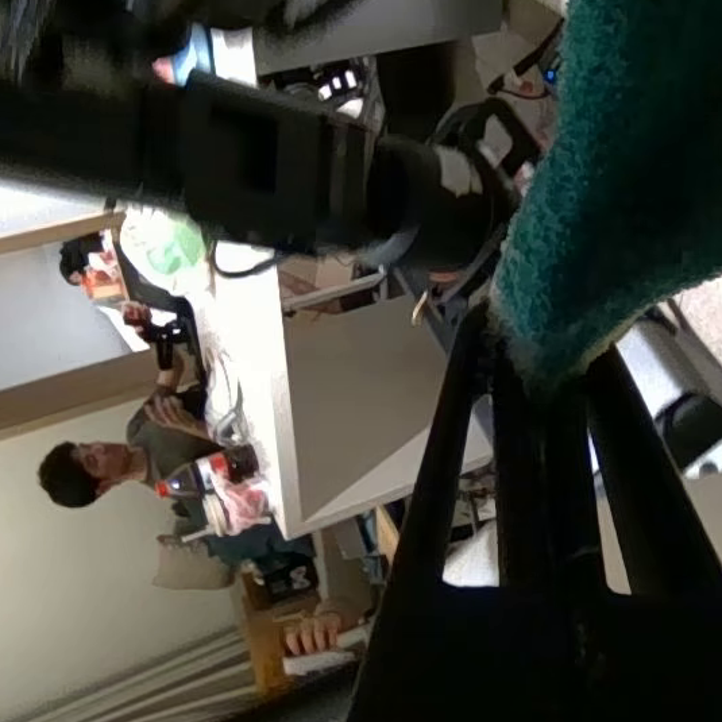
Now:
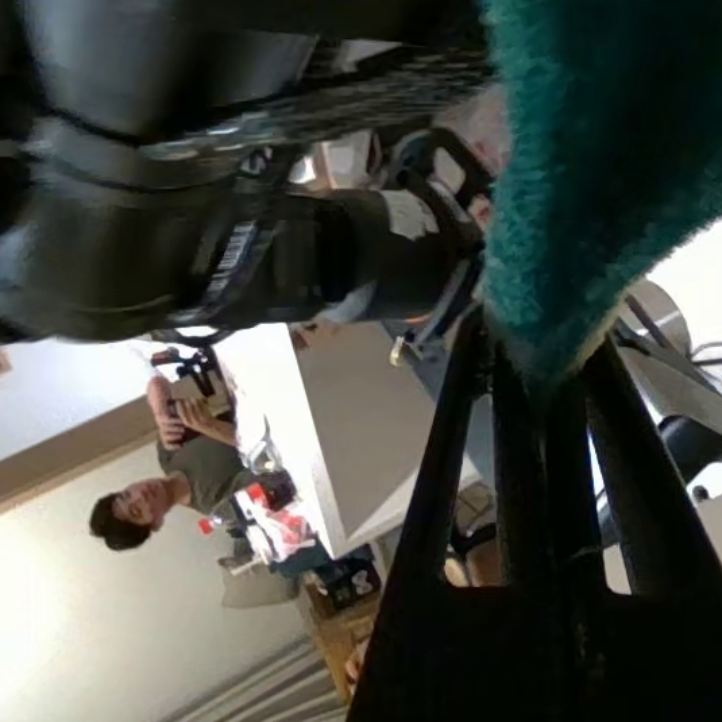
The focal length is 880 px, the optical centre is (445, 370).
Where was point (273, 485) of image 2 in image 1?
[236, 458]
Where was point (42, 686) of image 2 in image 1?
out of view
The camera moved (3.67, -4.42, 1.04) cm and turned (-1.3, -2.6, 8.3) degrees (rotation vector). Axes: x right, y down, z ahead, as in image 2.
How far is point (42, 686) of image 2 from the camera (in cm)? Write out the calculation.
Same point in image 1: out of view, so can't triangulate
Estimated depth ≈ 423.4 cm
